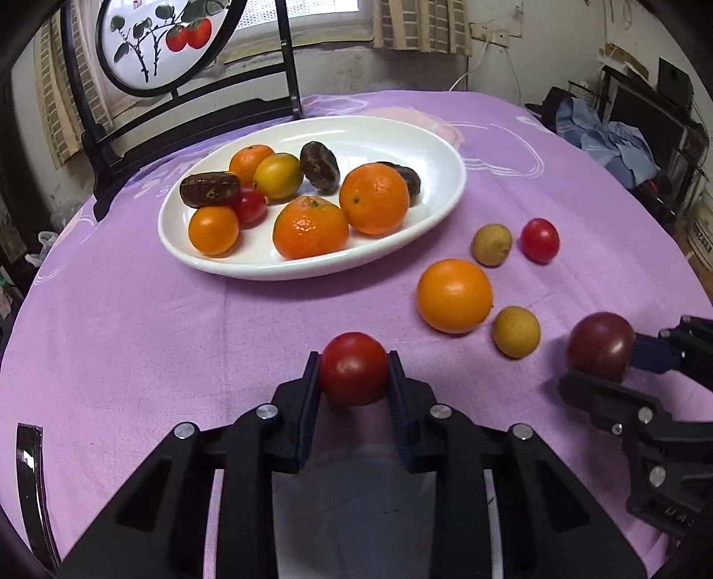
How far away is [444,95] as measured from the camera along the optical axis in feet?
1.30

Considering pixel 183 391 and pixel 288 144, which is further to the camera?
pixel 288 144

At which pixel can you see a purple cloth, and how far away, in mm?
[134,321], 153 mm

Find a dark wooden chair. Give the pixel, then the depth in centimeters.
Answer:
[187,112], 70.3 centimeters

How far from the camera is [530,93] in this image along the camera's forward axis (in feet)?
2.58

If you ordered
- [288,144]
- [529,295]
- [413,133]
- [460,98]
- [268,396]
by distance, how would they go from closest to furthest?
[268,396], [529,295], [413,133], [288,144], [460,98]

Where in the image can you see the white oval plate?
(428,214)

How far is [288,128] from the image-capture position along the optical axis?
0.28 metres

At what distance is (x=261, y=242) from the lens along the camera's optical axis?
182 millimetres

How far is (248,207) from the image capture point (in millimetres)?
178

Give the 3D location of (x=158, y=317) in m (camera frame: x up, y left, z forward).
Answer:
(-0.017, 0.133, 0.154)

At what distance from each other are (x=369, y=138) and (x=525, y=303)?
0.749 ft

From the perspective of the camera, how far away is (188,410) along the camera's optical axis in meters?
0.12

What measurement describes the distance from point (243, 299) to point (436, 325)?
11.2 cm

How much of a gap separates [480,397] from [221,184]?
0.19 m

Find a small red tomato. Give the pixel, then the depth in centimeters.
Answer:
(539,239), 15.2 centimeters

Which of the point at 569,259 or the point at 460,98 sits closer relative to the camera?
the point at 569,259

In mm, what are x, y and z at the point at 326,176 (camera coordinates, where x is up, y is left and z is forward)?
(88, 19, 193)

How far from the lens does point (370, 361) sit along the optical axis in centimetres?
10.5

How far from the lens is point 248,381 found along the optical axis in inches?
4.99

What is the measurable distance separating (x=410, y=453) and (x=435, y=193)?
18.1 centimetres
